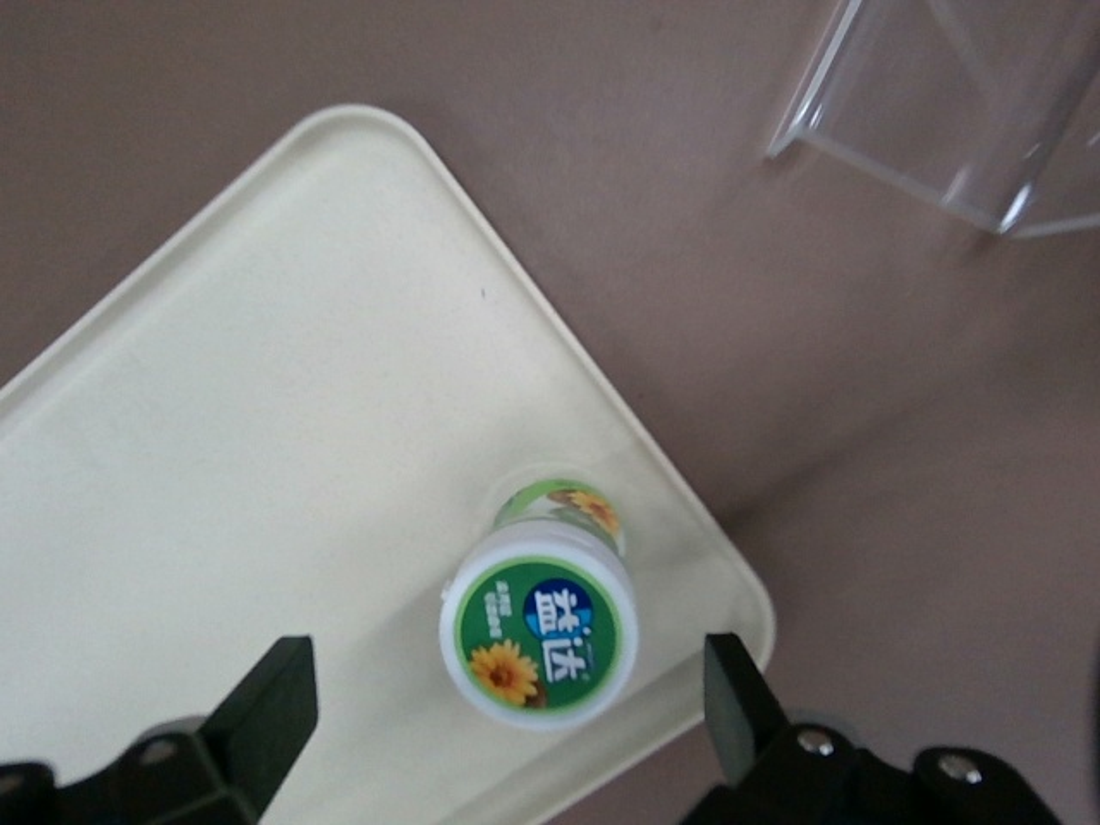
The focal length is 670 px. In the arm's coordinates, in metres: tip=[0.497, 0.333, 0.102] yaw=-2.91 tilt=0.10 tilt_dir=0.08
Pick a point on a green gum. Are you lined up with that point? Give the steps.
Green gum: at (538, 623)
Where the gripper would land: (526, 612)
Error right in the image ~ 0.003 m
Error up in the image ~ -0.003 m
Image right, in the arm's axes = (cos(yaw), sin(yaw)) = (cos(-2.91), sin(-2.91)) = (-0.973, -0.230)
Image up, in the arm's axes = (-sin(yaw), cos(yaw)) = (0.230, -0.973)
Move = error right * image right + error up * image up = 0.003 * (-0.973, -0.230) + (-0.003) * (0.230, -0.973) = (-0.004, 0.002) m
Target = tip + move = (0.497, 0.333) + (-0.004, 0.002) = (0.493, 0.335) m
Length of the move = sqrt((-0.004)**2 + 0.002**2) = 0.004 m
Lined up (within 0.02 m)? 0.004 < 0.02, so yes
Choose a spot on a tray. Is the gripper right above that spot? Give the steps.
Tray: at (260, 447)
Where the gripper would land: (526, 612)
Error right in the image ~ -0.121 m
Error up in the image ~ 0.030 m
Image right, in the arm's axes = (cos(yaw), sin(yaw)) = (cos(-2.91), sin(-2.91)) = (-0.973, -0.230)
Image up, in the arm's axes = (-sin(yaw), cos(yaw)) = (0.230, -0.973)
Move = error right * image right + error up * image up = -0.121 * (-0.973, -0.230) + 0.030 * (0.230, -0.973) = (0.125, -0.001) m
Target = tip + move = (0.497, 0.333) + (0.125, -0.001) = (0.622, 0.332) m
Length of the move = sqrt(0.125**2 + (-0.001)**2) = 0.125 m
Lined up (within 0.02 m)? 0.125 >= 0.02, so no
